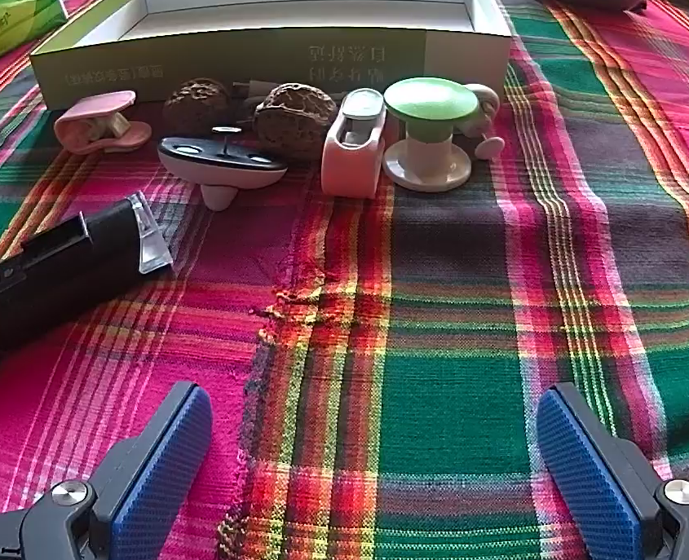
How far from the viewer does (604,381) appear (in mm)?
122

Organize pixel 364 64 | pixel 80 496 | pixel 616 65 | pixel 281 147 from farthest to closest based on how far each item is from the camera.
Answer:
1. pixel 616 65
2. pixel 364 64
3. pixel 281 147
4. pixel 80 496

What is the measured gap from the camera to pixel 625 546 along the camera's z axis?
64 mm

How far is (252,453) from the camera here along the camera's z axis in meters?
0.116

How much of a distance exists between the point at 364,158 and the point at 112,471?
0.394 ft

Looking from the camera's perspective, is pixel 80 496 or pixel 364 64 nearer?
pixel 80 496

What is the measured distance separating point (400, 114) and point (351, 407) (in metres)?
0.095

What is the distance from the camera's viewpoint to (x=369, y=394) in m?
0.126

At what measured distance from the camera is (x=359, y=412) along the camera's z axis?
123 mm

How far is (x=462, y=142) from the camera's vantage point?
195 mm

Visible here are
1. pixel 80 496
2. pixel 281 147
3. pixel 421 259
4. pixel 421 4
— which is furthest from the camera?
pixel 421 4

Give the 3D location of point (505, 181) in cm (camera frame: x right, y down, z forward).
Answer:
(6.1, -3.7, 17.9)

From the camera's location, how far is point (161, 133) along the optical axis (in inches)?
8.29

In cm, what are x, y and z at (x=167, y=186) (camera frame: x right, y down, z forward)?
(-6.9, -3.6, 18.4)

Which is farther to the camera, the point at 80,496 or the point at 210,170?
the point at 210,170

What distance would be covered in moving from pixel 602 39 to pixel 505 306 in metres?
0.252

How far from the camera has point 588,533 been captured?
8.0 cm

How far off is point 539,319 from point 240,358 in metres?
0.086

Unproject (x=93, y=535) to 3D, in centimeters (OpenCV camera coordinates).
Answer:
(-4.1, 4.2, 6.7)

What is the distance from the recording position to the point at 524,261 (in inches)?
5.97

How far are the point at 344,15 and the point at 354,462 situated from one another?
27.5 cm

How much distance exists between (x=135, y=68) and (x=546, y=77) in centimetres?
20.8

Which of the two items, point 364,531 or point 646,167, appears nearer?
point 364,531
